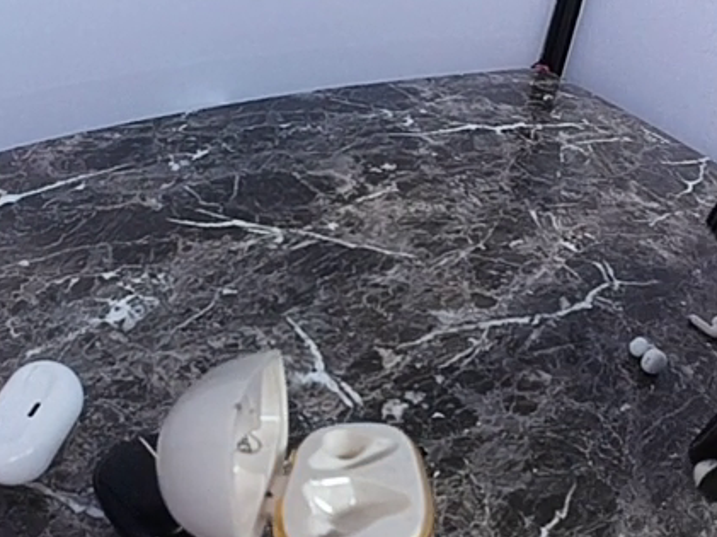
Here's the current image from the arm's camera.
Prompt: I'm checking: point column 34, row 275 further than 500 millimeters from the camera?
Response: Nope

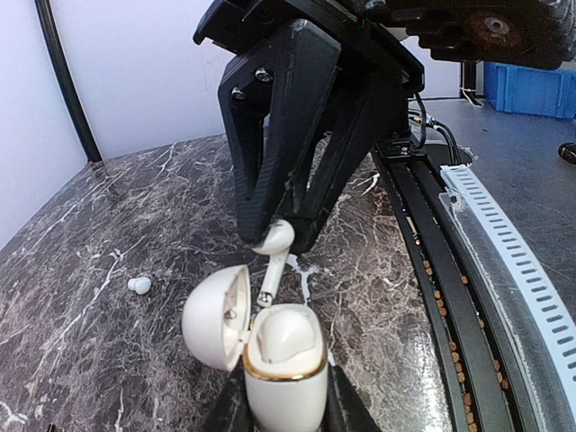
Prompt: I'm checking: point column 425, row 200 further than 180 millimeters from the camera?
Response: Yep

